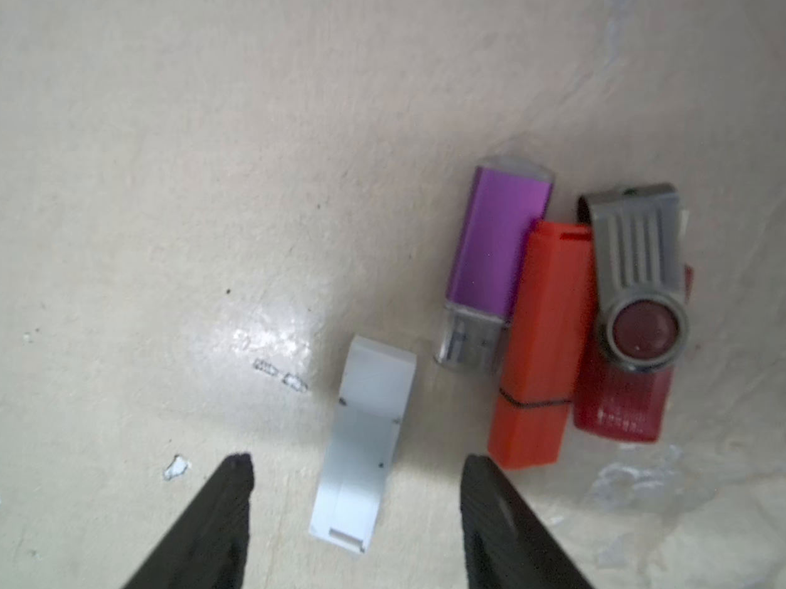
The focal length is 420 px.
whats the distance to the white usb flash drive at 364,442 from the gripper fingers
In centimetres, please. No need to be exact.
2 centimetres away.
